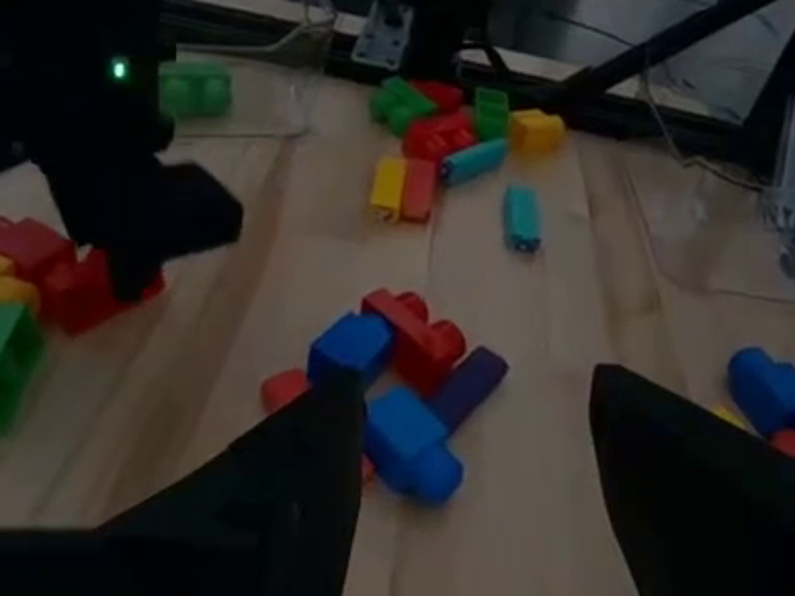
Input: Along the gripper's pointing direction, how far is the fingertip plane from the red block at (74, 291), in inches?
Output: 10 in
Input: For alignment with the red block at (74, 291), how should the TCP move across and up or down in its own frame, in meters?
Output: 0.21 m to the left; 0.07 m down
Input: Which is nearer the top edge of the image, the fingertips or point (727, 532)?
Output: the fingertips
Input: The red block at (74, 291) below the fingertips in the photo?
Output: no
